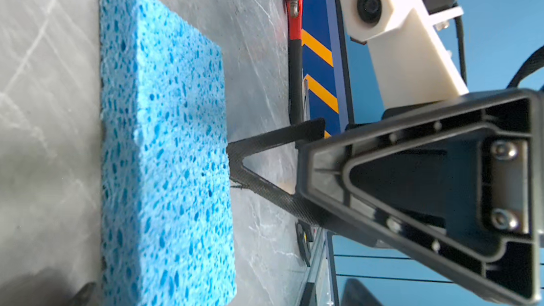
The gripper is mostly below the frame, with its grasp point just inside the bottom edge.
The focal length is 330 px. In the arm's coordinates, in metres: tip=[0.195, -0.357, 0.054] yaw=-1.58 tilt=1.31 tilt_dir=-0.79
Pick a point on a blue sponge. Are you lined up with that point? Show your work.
Blue sponge: pixel (167, 232)
Where the gripper would land if it went straight down: (151, 292)
Offset right in the picture ≈ 0.008 m
Offset up in the picture ≈ 0.017 m
Picture right, in the arm's axes = (cos(yaw), sin(yaw)) = (cos(-1.58), sin(-1.58)) = (-0.009, -1.000)
Picture up, in the arm's axes = (-sin(yaw), cos(yaw)) = (1.000, -0.009)
Move = offset right · picture right + offset up · picture up = 0.008 · (-0.009, -1.000) + 0.017 · (1.000, -0.009) = (0.017, -0.008) m
Target = tip + move = (0.195, -0.357) + (0.017, -0.008) = (0.212, -0.365) m
Distance to move = √(0.017² + (-0.008)²) = 0.019 m
Lined up (within 0.02 m)? 0.019 < 0.02, so yes
